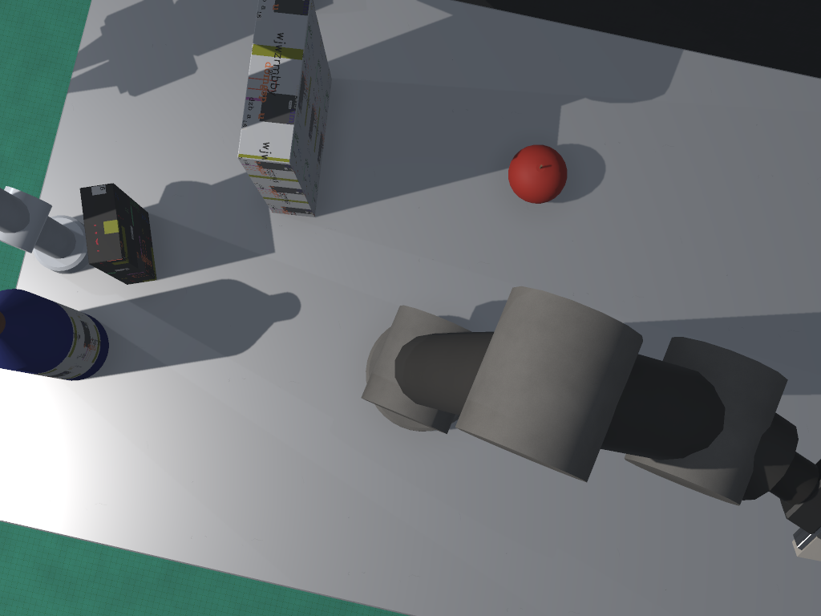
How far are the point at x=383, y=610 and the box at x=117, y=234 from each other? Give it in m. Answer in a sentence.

The Euclidean distance from the point at x=383, y=610 to the box at x=117, y=234 measures 1.3 metres.

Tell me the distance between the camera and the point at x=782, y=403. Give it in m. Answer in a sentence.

The distance between the lens and the point at x=782, y=403 is 1.5 metres.

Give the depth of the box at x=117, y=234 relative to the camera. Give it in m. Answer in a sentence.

In camera coordinates, the box at x=117, y=234 has a depth of 1.3 metres.

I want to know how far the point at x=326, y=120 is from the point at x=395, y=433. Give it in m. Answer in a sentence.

As the crow flies, the point at x=326, y=120 to the point at x=395, y=433 is 0.4 metres.

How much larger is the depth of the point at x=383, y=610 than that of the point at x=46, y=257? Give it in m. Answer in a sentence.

The distance from the camera to the point at x=383, y=610 exceeds that to the point at x=46, y=257 by 0.9 metres.

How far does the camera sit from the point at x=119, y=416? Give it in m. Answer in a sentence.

The z-distance from the camera to the point at x=119, y=416 is 1.5 metres.

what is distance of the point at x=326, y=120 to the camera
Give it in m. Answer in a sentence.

The camera sees the point at x=326, y=120 at a depth of 1.5 metres.

